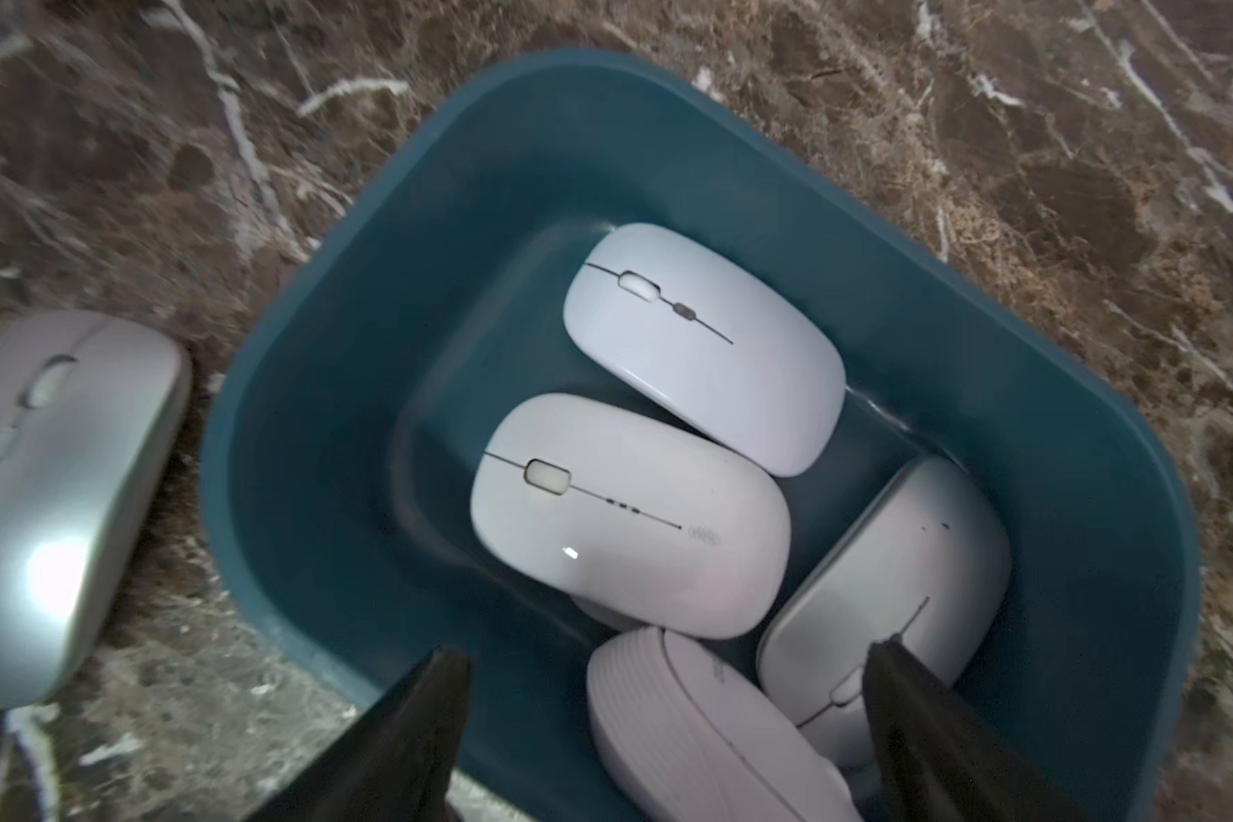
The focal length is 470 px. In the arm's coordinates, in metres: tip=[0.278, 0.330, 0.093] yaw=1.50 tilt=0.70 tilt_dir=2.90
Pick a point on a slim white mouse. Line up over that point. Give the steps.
Slim white mouse: at (702, 341)
Going straight down, the gripper lands at: (643, 627)
Gap right in the picture: about 0.020 m
Gap up in the picture: about 0.085 m
Picture right, in the arm's axes = (cos(yaw), sin(yaw)) = (cos(1.50), sin(1.50)) = (0.071, 0.997)
Picture up, in the arm's axes = (-sin(yaw), cos(yaw)) = (-0.997, 0.071)
Move = gap right * picture right + gap up * picture up = 0.020 * (0.071, 0.997) + 0.085 * (-0.997, 0.071) = (-0.083, 0.026) m
Goal = tip + move = (0.278, 0.330) + (-0.083, 0.026) = (0.195, 0.356) m
Length of the move = sqrt((-0.083)^2 + 0.026^2) = 0.087 m
Lined up to begin with (within 0.02 m)? 0.087 >= 0.02, so no
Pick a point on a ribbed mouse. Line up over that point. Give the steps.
Ribbed mouse: at (691, 732)
Going straight down, the gripper lands at: (643, 627)
Gap right in the picture: about 0.011 m
Gap up in the picture: about -0.020 m
Picture right, in the arm's axes = (cos(yaw), sin(yaw)) = (cos(1.50), sin(1.50)) = (0.071, 0.997)
Picture up, in the arm's axes = (-sin(yaw), cos(yaw)) = (-0.997, 0.071)
Move = gap right * picture right + gap up * picture up = 0.011 * (0.071, 0.997) + (-0.020) * (-0.997, 0.071) = (0.021, 0.010) m
Goal = tip + move = (0.278, 0.330) + (0.021, 0.010) = (0.299, 0.340) m
Length of the move = sqrt(0.021^2 + 0.010^2) = 0.023 m
Lined up to begin with (within 0.02 m)? 0.023 >= 0.02, so no
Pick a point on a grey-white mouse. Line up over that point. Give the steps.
Grey-white mouse: at (896, 578)
Going straight down, the gripper lands at: (643, 627)
Gap right in the picture: about 0.087 m
Gap up in the picture: about 0.011 m
Picture right, in the arm's axes = (cos(yaw), sin(yaw)) = (cos(1.50), sin(1.50)) = (0.071, 0.997)
Picture up, in the arm's axes = (-sin(yaw), cos(yaw)) = (-0.997, 0.071)
Move = gap right * picture right + gap up * picture up = 0.087 * (0.071, 0.997) + 0.011 * (-0.997, 0.071) = (-0.005, 0.088) m
Goal = tip + move = (0.278, 0.330) + (-0.005, 0.088) = (0.273, 0.418) m
Length of the move = sqrt((-0.005)^2 + 0.088^2) = 0.088 m
Lined up to begin with (within 0.02 m)? 0.088 >= 0.02, so no
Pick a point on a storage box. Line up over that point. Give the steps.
Storage box: at (345, 422)
Going straight down, the gripper lands at: (643, 627)
Gap right in the picture: about -0.089 m
Gap up in the picture: about 0.053 m
Picture right, in the arm's axes = (cos(yaw), sin(yaw)) = (cos(1.50), sin(1.50)) = (0.071, 0.997)
Picture up, in the arm's axes = (-sin(yaw), cos(yaw)) = (-0.997, 0.071)
Move = gap right * picture right + gap up * picture up = -0.089 * (0.071, 0.997) + 0.053 * (-0.997, 0.071) = (-0.059, -0.085) m
Goal = tip + move = (0.278, 0.330) + (-0.059, -0.085) = (0.219, 0.245) m
Length of the move = sqrt((-0.059)^2 + (-0.085)^2) = 0.103 m
Lined up to begin with (within 0.02 m)? 0.103 >= 0.02, so no
